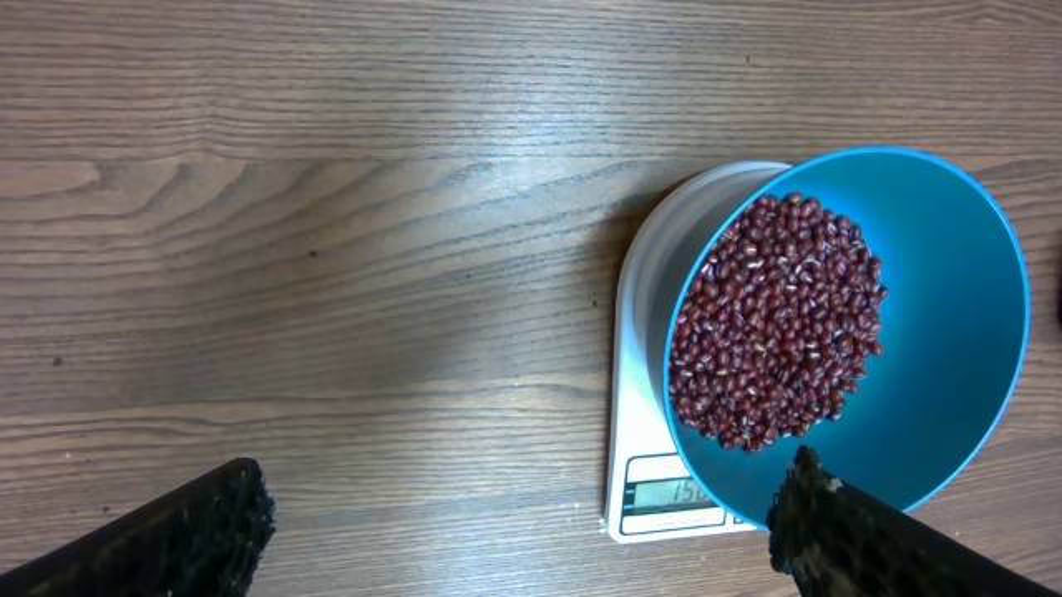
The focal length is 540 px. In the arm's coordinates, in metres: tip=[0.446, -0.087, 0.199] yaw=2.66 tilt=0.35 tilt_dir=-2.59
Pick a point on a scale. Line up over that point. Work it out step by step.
Scale: pixel (657, 506)
Spot straight below the gripper: (461, 303)
Gap right in the picture ≈ 0.113 m
Gap up in the picture ≈ -0.121 m
Picture right, in the arm's axes = (cos(yaw), sin(yaw)) = (cos(2.66), sin(2.66)) = (-0.886, 0.463)
Picture up, in the arm's axes = (-sin(yaw), cos(yaw)) = (-0.463, -0.886)
Move = gap right × picture right + gap up × picture up = 0.113 × (-0.886, 0.463) + (-0.121) × (-0.463, -0.886) = (-0.044, 0.160) m
New position = tip + move = (0.446, -0.087) + (-0.044, 0.160) = (0.402, 0.073) m
Distance to move = √((-0.044)² + 0.160²) = 0.166 m
Lined up before moving (within 0.02 m)? 0.166 ≥ 0.02, so no
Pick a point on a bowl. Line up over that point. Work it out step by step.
Bowl: pixel (908, 433)
Spot straight below the gripper: (461, 303)
Gap right in the picture ≈ 0.214 m
Gap up in the picture ≈ -0.056 m
Picture right, in the arm's axes = (cos(yaw), sin(yaw)) = (cos(2.66), sin(2.66)) = (-0.886, 0.463)
Picture up, in the arm's axes = (-sin(yaw), cos(yaw)) = (-0.463, -0.886)
Move = gap right × picture right + gap up × picture up = 0.214 × (-0.886, 0.463) + (-0.056) × (-0.463, -0.886) = (-0.164, 0.149) m
New position = tip + move = (0.446, -0.087) + (-0.164, 0.149) = (0.282, 0.062) m
Distance to move = √((-0.164)² + 0.149²) = 0.222 m
Lined up before moving (within 0.02 m)? 0.222 ≥ 0.02, so no
